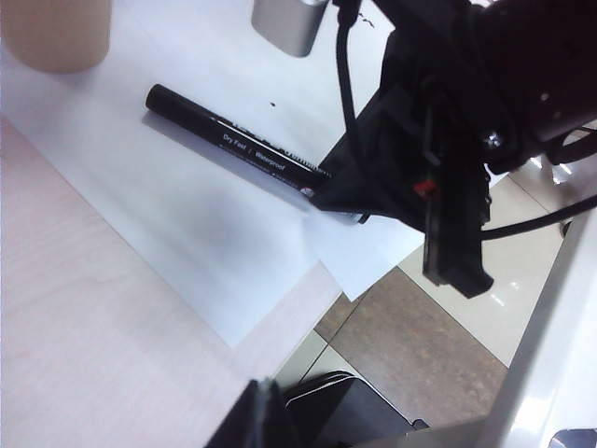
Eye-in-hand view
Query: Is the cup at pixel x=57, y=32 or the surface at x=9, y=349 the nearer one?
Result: the surface at x=9, y=349
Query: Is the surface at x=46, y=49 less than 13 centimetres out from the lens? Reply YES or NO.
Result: NO
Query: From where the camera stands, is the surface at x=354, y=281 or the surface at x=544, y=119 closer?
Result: the surface at x=544, y=119
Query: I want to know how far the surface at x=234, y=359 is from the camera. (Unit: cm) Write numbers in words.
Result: twenty centimetres
